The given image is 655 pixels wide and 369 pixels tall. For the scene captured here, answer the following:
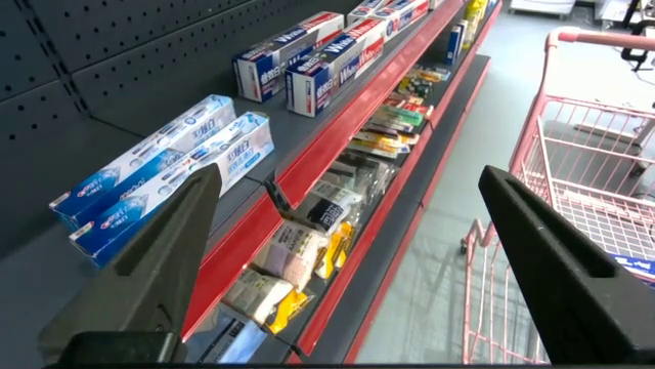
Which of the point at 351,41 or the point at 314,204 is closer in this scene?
the point at 351,41

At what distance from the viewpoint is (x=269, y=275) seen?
71.8 centimetres

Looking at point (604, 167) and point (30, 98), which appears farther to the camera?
point (604, 167)

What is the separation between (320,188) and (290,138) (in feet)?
1.329

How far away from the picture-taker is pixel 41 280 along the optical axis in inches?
10.95

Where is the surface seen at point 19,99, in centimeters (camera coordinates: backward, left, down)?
(-40.1, 36.6, -10.9)

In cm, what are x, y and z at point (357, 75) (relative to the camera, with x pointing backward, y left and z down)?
(-51.3, -4.6, -17.6)

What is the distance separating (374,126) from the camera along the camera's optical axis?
1.122m

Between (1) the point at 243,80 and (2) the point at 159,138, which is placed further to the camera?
(1) the point at 243,80

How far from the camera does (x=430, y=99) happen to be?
1.283 meters

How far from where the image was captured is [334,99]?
460mm

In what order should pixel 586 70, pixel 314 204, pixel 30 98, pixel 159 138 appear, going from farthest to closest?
pixel 586 70, pixel 314 204, pixel 30 98, pixel 159 138

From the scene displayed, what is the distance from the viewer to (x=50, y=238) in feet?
1.025

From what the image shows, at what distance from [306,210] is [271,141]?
397 millimetres

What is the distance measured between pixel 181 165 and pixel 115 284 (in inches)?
9.68

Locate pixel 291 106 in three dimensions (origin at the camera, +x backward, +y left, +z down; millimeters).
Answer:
(-435, 46, -110)

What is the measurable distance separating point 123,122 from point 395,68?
0.428 metres

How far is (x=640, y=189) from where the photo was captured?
1.664 meters

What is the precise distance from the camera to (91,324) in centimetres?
6.8

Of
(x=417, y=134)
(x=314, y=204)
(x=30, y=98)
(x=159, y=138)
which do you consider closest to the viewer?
(x=159, y=138)

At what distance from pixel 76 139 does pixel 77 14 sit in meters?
0.159

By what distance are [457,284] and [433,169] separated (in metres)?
0.528

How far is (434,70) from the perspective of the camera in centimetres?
144.8
